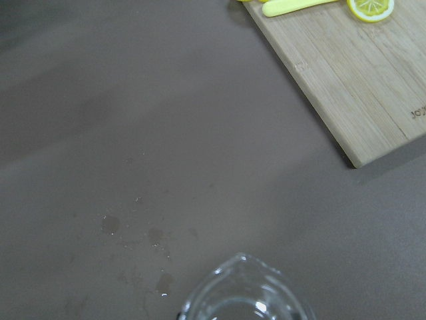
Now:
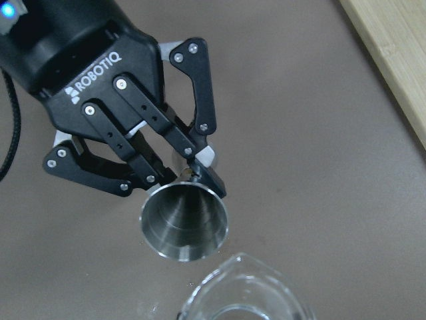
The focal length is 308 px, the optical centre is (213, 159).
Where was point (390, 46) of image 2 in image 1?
[303, 64]
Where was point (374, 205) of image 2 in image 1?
[298, 197]
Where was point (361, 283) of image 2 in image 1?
[290, 273]
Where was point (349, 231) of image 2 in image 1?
[276, 222]
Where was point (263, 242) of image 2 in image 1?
[195, 234]
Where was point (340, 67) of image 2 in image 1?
[265, 83]
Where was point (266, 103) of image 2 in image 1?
[202, 111]
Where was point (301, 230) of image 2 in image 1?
[231, 222]
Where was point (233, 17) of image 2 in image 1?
[177, 46]
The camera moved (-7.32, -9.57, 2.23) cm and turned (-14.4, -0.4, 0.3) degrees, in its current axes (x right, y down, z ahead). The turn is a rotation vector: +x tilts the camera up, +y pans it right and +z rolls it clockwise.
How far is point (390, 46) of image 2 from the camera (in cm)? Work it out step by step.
Same point in image 1: (303, 64)
Lens distortion: small
With the camera's turn undone = (303, 64) rotated by (14.4, 0.4, -0.3) degrees = (316, -31)
Shift in y = -31 − 46 = -77 px
Pixels from centre = -31 − 159 = -190 px
Depth = (focal length × move down − pixels from centre × move ahead) / shift = (308 × (-9.57) − (-190) × 2.23) / (-77) = (-2947.56 − (-423.7)) / (-77) = -2523.86 / (-77) = 32.8 cm
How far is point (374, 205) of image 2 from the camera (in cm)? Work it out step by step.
Same point in image 1: (298, 197)
Lens distortion: small
With the camera's turn undone = (298, 197) rotated by (14.4, 0.4, -0.3) degrees = (300, 119)
Shift in y = 119 − 205 = -86 px
Pixels from centre = 119 − 159 = -40 px
Depth = (focal length × move down − pixels from centre × move ahead) / shift = (308 × (-9.57) − (-40) × 2.23) / (-86) = (-2947.56 − (-89.2)) / (-86) = -2858.36 / (-86) = 33.2 cm
